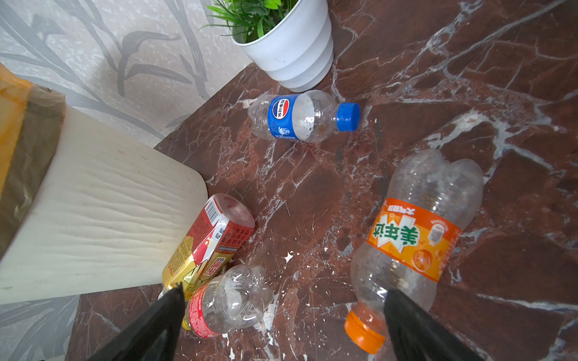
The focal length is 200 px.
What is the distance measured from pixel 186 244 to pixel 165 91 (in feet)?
1.300

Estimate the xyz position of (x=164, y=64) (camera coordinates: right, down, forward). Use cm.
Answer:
(-25.9, -24.4, 45.0)

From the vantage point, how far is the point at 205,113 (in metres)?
0.492

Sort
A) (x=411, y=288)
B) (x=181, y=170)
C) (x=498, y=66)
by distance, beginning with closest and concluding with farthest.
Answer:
(x=411, y=288)
(x=498, y=66)
(x=181, y=170)

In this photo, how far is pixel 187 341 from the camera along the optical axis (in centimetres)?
31.5

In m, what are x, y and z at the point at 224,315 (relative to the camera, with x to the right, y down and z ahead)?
(-0.061, 0.133, 0.216)

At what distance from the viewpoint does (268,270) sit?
10.81 inches

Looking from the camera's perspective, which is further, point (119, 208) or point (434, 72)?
point (119, 208)

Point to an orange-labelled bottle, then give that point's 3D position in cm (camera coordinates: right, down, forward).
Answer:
(413, 237), at (9.6, 3.8, 14.8)

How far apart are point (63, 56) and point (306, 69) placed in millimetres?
491

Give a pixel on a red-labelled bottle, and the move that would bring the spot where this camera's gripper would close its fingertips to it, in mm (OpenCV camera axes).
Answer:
(228,300), offset (-55, 66, 121)

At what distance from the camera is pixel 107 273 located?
0.267m

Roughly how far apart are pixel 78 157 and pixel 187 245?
155 mm

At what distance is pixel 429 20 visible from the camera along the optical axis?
253 millimetres

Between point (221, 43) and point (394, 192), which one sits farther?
point (221, 43)

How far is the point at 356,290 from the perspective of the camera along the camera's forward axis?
17.2 centimetres

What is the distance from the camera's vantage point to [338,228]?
0.786 feet

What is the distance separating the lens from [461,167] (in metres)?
0.149

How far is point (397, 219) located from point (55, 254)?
0.340 meters
